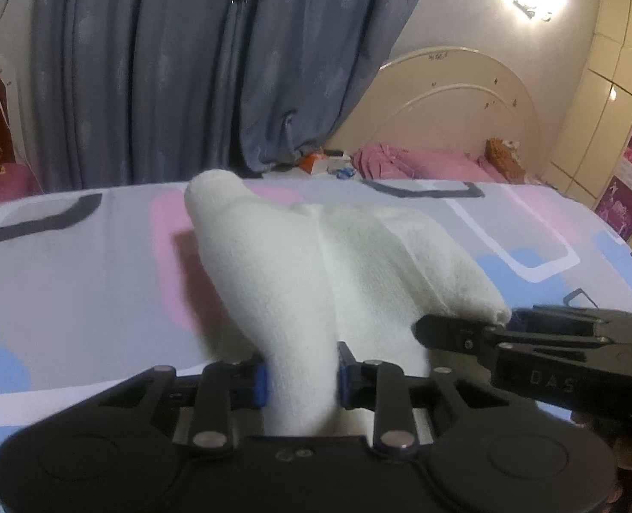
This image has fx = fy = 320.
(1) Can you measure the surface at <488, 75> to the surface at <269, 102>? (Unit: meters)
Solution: Best guess: 1.168 m.
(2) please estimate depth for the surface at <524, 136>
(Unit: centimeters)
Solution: The depth is 167.7 cm.
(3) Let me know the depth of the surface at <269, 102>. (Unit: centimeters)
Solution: Around 101.0 cm.
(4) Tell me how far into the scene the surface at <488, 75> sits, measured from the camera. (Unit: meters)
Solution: About 1.294 m from the camera.
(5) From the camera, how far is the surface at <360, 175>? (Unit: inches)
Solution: About 49.3 in from the camera.
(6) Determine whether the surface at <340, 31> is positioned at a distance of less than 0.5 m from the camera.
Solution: No
